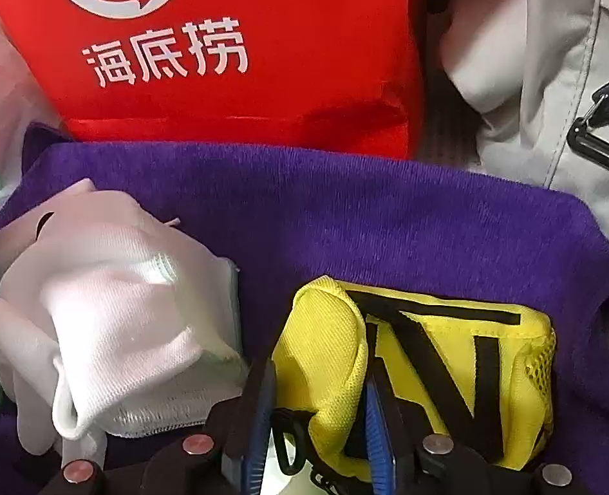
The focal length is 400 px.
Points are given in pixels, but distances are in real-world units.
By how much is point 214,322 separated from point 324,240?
7.3 cm

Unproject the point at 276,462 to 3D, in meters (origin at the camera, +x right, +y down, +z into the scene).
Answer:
(-0.009, 0.066, 0.109)

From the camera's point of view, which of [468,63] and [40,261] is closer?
[40,261]

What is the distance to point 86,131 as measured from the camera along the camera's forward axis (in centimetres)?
22.4

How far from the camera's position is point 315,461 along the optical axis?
0.323ft

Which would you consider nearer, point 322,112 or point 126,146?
point 322,112

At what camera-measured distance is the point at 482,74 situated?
0.150 meters

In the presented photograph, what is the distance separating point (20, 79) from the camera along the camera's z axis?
216 mm

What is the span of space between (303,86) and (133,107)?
0.100 metres

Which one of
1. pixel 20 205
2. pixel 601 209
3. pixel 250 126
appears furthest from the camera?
pixel 20 205

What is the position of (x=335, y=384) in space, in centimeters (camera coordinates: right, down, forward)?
(0.8, 3.7, 10.4)

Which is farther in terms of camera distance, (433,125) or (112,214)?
(433,125)

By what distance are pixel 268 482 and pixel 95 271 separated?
8.7cm

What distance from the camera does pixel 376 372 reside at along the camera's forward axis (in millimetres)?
104

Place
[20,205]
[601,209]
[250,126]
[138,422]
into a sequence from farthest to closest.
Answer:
[20,205], [250,126], [601,209], [138,422]

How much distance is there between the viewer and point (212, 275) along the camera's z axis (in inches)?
6.27

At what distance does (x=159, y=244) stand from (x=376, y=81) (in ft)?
0.345

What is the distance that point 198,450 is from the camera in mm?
73

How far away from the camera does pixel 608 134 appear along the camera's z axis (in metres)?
0.122

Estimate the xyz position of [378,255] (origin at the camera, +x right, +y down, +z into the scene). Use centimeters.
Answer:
(3.3, 0.4, 17.5)

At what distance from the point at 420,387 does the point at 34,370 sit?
13.1 cm

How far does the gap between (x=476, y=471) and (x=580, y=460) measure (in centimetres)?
6.9

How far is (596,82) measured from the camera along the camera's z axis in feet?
0.387
